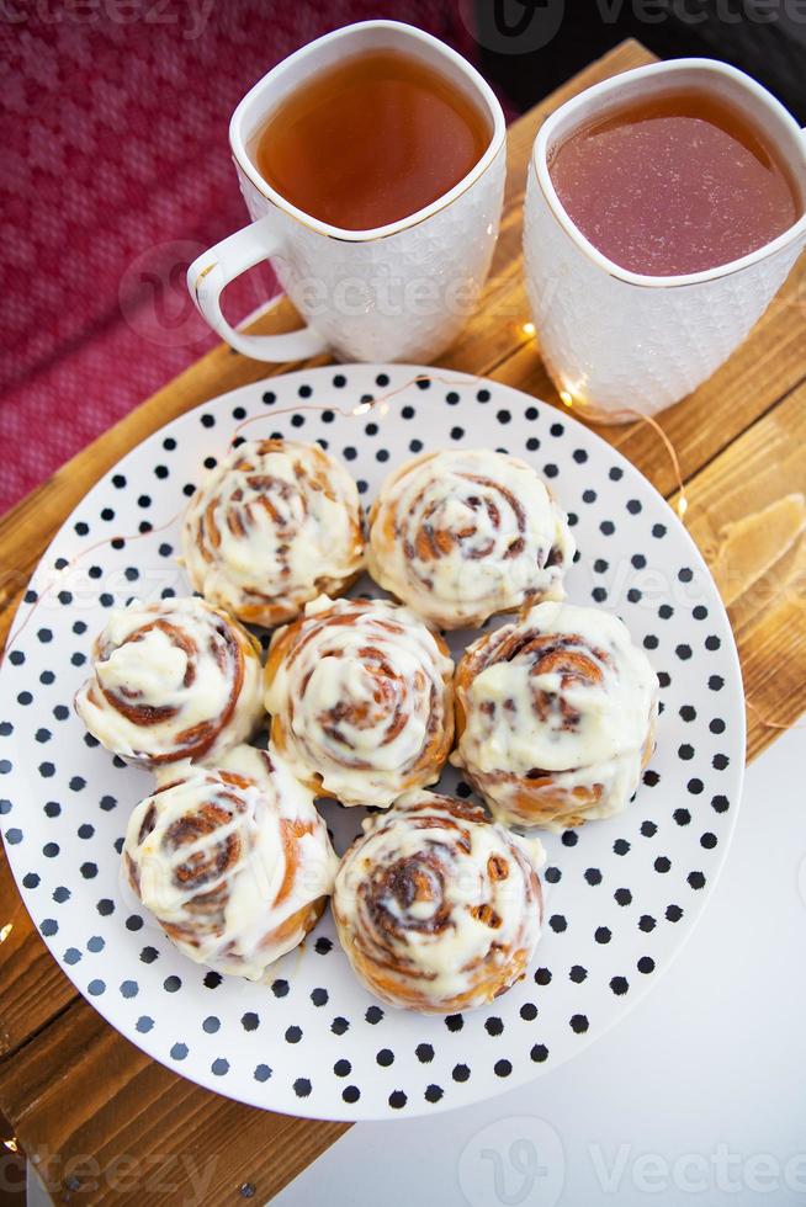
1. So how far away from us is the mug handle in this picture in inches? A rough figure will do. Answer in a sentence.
The image puts the mug handle at a depth of 22 inches.
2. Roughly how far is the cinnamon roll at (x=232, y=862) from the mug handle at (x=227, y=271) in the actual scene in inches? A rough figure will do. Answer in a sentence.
distance from the cinnamon roll at (x=232, y=862) to the mug handle at (x=227, y=271) is roughly 8 inches
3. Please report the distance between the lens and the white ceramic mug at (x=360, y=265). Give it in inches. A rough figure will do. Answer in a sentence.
The distance from the camera to the white ceramic mug at (x=360, y=265) is 22 inches.
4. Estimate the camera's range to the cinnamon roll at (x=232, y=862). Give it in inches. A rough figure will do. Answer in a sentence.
The cinnamon roll at (x=232, y=862) appears at a camera distance of 21 inches.
